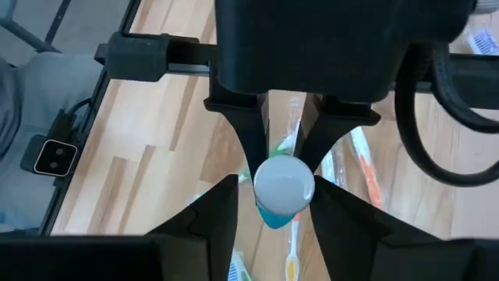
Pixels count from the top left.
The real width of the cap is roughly 2.2 cm.
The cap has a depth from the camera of 9.2 cm.
